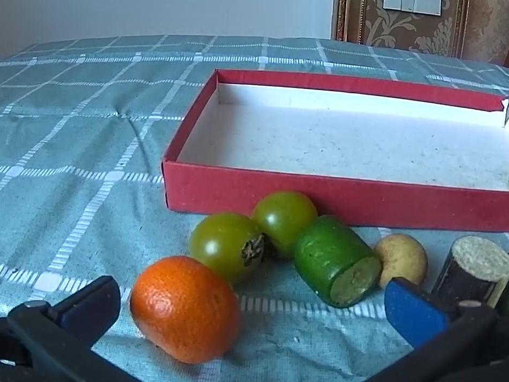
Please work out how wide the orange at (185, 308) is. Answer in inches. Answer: 1.7 inches
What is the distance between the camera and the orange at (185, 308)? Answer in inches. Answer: 5.2 inches
